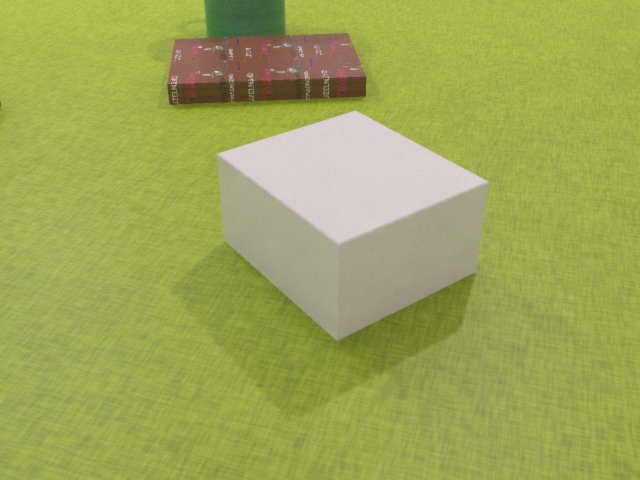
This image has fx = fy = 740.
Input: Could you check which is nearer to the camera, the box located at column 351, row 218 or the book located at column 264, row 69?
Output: The box
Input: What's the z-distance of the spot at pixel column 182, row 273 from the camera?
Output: 475 mm
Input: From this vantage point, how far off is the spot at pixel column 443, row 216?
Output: 427 mm
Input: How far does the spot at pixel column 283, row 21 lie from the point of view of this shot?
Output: 842 mm
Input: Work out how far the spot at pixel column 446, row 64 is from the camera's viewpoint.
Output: 782 mm
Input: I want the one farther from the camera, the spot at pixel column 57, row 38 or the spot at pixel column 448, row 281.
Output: The spot at pixel column 57, row 38
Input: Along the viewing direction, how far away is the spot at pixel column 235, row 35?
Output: 817 mm
